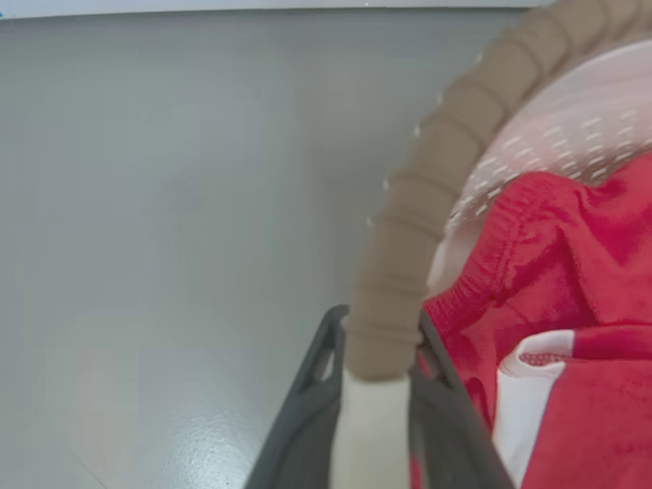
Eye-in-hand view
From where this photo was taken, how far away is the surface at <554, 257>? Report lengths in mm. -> approximately 135 millimetres
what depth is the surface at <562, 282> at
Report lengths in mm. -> approximately 135 millimetres
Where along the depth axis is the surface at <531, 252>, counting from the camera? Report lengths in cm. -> approximately 13.6 centimetres
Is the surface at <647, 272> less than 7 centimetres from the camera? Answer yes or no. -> no
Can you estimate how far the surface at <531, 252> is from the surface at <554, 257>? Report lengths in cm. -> approximately 0.7 centimetres
